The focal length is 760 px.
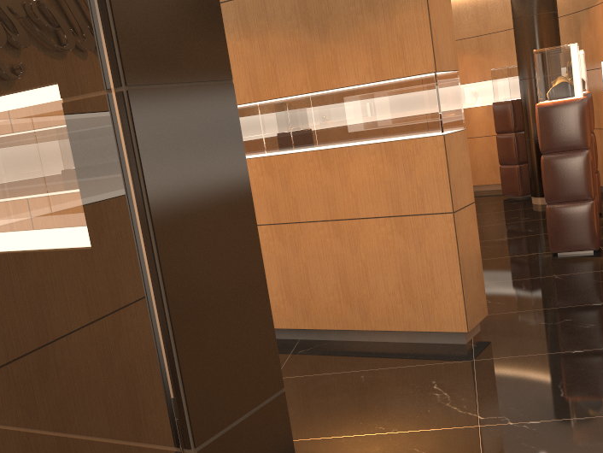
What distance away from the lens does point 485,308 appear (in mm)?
5367

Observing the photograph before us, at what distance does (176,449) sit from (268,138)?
13.1ft

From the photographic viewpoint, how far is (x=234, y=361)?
78.8 inches

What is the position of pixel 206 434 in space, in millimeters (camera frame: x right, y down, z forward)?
(-236, 518, 1895)

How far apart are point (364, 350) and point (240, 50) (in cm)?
237

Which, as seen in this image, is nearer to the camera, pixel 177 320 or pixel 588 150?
pixel 177 320

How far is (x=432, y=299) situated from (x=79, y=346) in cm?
387

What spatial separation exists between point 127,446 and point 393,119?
3.74 metres

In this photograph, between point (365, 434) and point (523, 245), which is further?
point (523, 245)

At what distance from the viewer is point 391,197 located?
519 cm

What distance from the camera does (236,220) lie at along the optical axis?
2.04 m

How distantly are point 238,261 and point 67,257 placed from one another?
574mm

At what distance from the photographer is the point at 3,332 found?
138 centimetres

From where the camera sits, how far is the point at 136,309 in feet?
5.72

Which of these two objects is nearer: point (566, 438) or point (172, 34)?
point (172, 34)

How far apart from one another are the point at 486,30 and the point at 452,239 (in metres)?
8.34

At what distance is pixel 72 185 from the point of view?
1.59 m

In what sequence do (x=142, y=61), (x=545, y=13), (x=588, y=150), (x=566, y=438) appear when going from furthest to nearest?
(x=545, y=13) > (x=588, y=150) > (x=566, y=438) > (x=142, y=61)

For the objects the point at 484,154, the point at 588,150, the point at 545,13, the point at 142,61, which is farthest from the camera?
the point at 484,154

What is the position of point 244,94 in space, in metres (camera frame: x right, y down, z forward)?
(-0.42, -0.98, 5.67)

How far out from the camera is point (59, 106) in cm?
157

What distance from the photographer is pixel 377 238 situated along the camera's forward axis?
17.4ft

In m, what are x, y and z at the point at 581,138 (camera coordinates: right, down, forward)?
(2.63, -0.83, 7.01)
